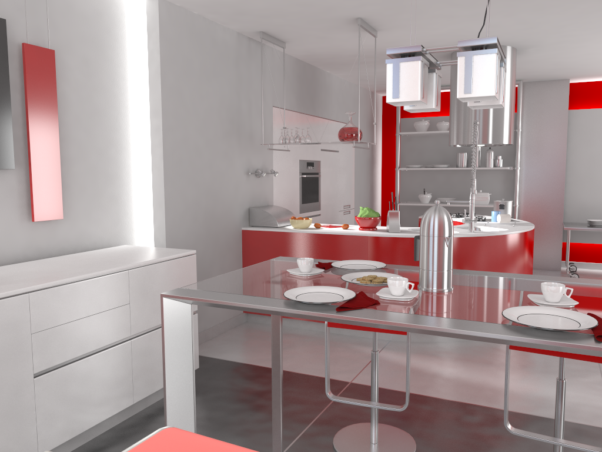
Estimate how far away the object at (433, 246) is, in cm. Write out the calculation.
Endpoints: (437, 199), (435, 292)
Actual span ≈ 29.6 cm
Span in pixels = √((437 − 435)² + (292 − 199)²) = 93 px
Focal length ≈ 520 px
Distance from the camera = focal length × actual span ÷ span in pixels = 520 × 29.6 ÷ 93 = 165.5 cm
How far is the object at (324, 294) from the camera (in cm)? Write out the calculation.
Endpoints: (284, 295), (355, 295)
Actual span ≈ 21.3 cm
Span in pixels = 355 − 284 = 71 px
Distance from the camera = focal length × actual span ÷ span in pixels = 520 × 21.3 ÷ 71 = 156.0 cm
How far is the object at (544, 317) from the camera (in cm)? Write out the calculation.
Endpoints: (502, 312), (597, 324)
Actual span ≈ 23.6 cm
Span in pixels = √((597 − 502)² + (324 − 312)²) = 96 px
Distance from the camera = focal length × actual span ÷ span in pixels = 520 × 23.6 ÷ 96 = 127.8 cm
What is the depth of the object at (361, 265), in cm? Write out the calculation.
Endpoints: (331, 263), (385, 266)
Actual span ≈ 21.2 cm
Span in pixels = √((385 − 331)² + (266 − 263)²) = 54 px
Distance from the camera = focal length × actual span ÷ span in pixels = 520 × 21.2 ÷ 54 = 204.1 cm
